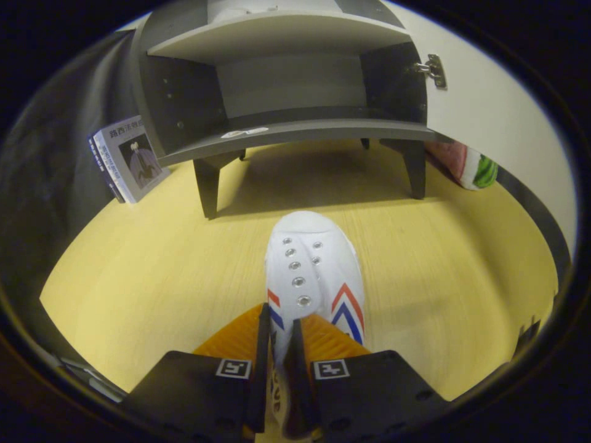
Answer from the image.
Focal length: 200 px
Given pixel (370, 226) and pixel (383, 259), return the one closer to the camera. pixel (383, 259)
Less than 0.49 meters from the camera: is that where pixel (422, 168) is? yes
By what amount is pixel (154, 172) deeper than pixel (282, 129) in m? approx. 0.257 meters
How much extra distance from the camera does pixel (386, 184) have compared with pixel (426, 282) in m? approx. 0.153 meters
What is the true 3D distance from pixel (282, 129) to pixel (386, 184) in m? approx. 0.215 meters
